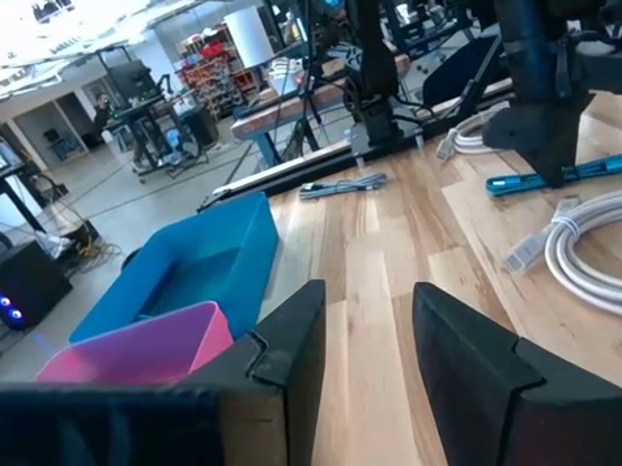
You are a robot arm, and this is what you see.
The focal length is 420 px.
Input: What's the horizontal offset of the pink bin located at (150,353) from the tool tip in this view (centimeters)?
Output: left by 18.9 centimeters
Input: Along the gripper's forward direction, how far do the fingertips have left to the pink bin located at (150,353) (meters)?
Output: 0.247 meters
